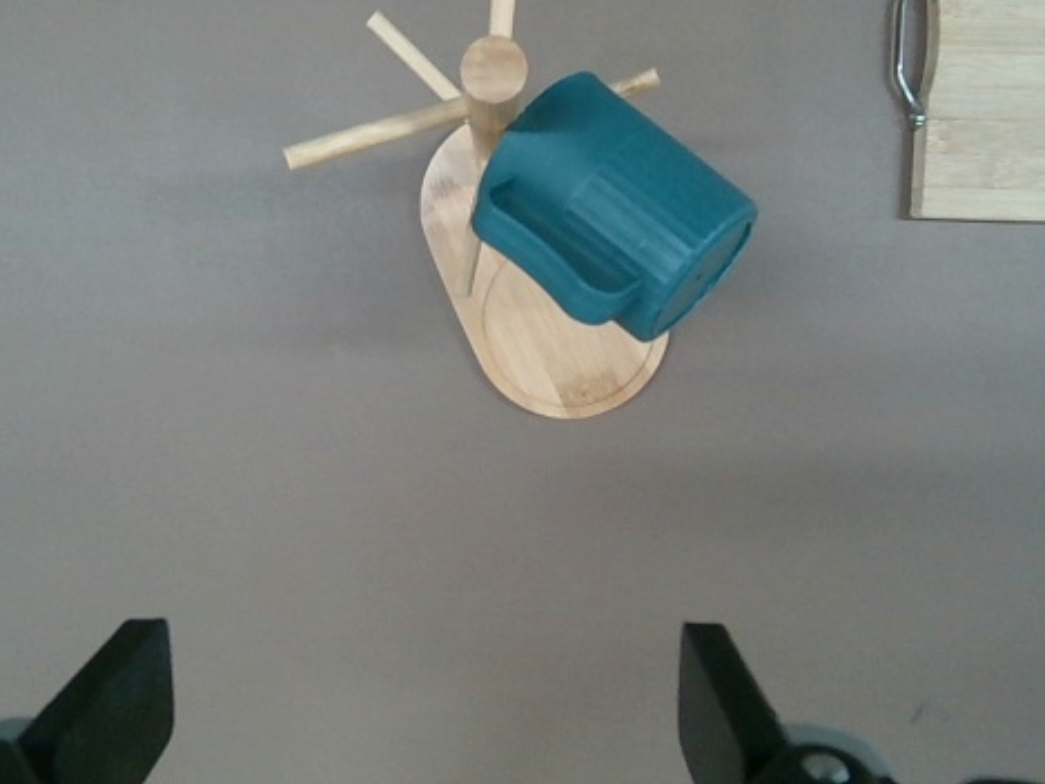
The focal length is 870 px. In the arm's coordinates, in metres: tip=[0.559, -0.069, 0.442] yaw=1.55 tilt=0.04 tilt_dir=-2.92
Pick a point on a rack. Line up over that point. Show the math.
Rack: at (562, 373)
Spot straight below the gripper: (473, 407)
Offset right in the image ≈ 0.063 m
Offset up in the image ≈ 0.024 m
Image right, in the arm's axes = (cos(yaw), sin(yaw)) = (cos(1.55), sin(1.55)) = (0.021, 1.000)
Image up, in the arm's axes = (-sin(yaw), cos(yaw)) = (-1.000, 0.021)
Move = offset right * image right + offset up * image up = 0.063 * (0.021, 1.000) + 0.024 * (-1.000, 0.021) = (-0.023, 0.064) m
Goal = tip + move = (0.559, -0.069) + (-0.023, 0.064) = (0.536, -0.005) m
Distance to move = sqrt((-0.023)^2 + 0.064^2) = 0.068 m
Lined up already (within 0.02 m)? 0.068 >= 0.02, so no
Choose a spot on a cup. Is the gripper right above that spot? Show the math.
Cup: at (618, 230)
Spot straight below the gripper: (473, 407)
Offset right in the image ≈ 0.065 m
Offset up in the image ≈ 0.099 m
Image right, in the arm's axes = (cos(yaw), sin(yaw)) = (cos(1.55), sin(1.55)) = (0.021, 1.000)
Image up, in the arm's axes = (-sin(yaw), cos(yaw)) = (-1.000, 0.021)
Move = offset right * image right + offset up * image up = 0.065 * (0.021, 1.000) + 0.099 * (-1.000, 0.021) = (-0.098, 0.067) m
Goal = tip + move = (0.559, -0.069) + (-0.098, 0.067) = (0.461, -0.002) m
Distance to move = sqrt((-0.098)^2 + 0.067^2) = 0.119 m
Lined up (within 0.02 m)? 0.119 >= 0.02, so no
